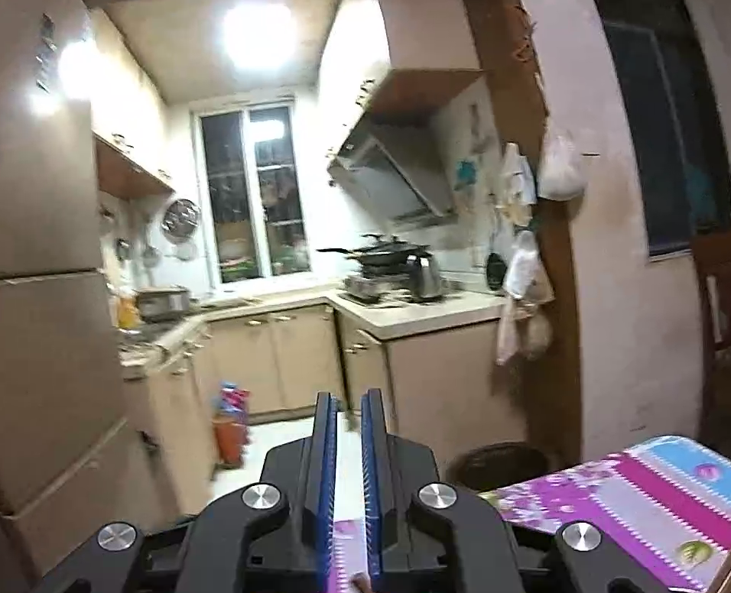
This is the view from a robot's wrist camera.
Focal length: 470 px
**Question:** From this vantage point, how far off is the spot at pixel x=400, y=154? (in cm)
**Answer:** 215 cm

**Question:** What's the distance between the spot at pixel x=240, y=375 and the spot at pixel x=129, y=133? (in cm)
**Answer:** 163 cm

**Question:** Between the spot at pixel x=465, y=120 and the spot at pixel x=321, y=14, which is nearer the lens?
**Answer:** The spot at pixel x=465, y=120

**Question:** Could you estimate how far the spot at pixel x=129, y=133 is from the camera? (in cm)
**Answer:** 199 cm

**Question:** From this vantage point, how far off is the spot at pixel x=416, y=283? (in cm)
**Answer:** 198 cm

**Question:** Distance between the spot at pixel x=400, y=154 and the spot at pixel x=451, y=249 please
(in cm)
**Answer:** 53 cm

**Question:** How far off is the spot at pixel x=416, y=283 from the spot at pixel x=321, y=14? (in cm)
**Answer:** 155 cm

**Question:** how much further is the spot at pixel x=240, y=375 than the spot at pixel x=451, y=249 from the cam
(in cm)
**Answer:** 59 cm

